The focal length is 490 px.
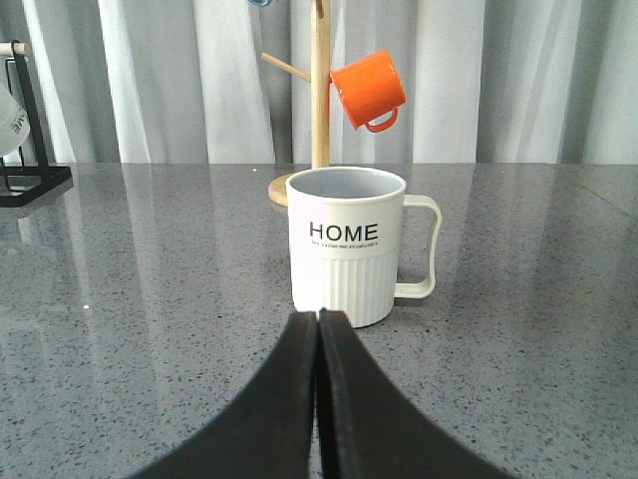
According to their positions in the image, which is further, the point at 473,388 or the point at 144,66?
the point at 144,66

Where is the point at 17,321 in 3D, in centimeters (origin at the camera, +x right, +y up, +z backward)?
(-21.1, -6.6, -35.0)

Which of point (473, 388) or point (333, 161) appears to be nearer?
point (473, 388)

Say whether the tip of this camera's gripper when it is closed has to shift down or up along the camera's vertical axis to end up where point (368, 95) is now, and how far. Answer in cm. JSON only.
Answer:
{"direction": "up", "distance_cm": 17.7}

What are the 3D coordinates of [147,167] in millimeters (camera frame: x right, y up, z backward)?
(-251, 91, -733)

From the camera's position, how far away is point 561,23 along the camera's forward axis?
0.66 m

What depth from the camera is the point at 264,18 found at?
0.70m

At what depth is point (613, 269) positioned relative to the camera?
1.375 ft

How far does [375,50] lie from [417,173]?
182 millimetres

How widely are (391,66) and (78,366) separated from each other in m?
0.42

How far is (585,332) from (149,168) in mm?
602

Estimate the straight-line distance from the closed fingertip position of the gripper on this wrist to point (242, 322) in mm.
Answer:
241

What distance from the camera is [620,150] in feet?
2.41

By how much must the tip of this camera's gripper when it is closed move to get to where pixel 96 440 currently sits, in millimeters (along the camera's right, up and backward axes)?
(-115, -76, -136)

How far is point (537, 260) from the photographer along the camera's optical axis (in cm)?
43.7

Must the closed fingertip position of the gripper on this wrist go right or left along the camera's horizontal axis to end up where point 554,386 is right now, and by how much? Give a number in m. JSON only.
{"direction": "right", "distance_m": 0.135}

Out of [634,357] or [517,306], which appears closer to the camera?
[634,357]

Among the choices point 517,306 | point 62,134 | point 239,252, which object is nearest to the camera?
point 517,306

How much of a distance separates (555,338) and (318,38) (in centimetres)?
38.3

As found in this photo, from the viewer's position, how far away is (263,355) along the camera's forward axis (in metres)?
0.32

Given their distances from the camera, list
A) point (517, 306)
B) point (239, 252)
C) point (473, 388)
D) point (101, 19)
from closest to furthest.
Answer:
point (473, 388) < point (517, 306) < point (239, 252) < point (101, 19)

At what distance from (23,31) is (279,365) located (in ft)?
2.69

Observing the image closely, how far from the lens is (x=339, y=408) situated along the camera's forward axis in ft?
0.24

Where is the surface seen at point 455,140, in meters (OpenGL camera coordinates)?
(0.206, 0.130, -0.730)

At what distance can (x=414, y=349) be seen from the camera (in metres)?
0.32

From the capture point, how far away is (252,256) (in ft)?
1.47

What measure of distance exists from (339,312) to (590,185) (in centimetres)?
64.1
